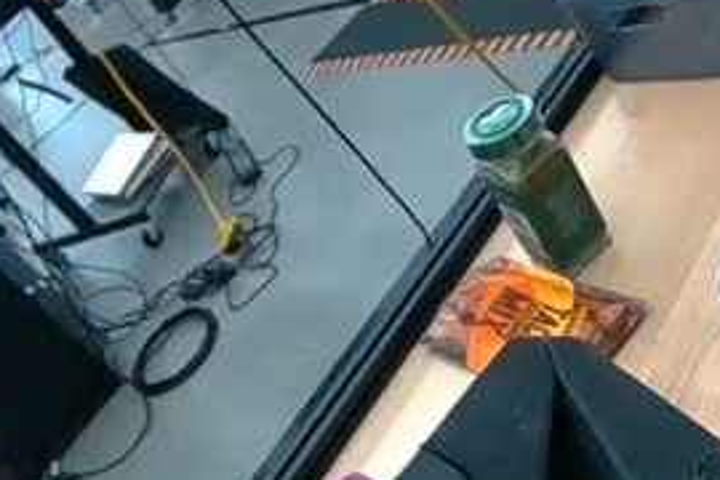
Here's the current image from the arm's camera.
Q1. Estimate the actual length of the green-lidded jar near <526, 164>. Use inches. Digits only.
A1. 4

Q2. Could you tell me whether the green-lidded jar near <526, 164> would fit into a gap 1 in wide? Answer yes or no.
A2. No.

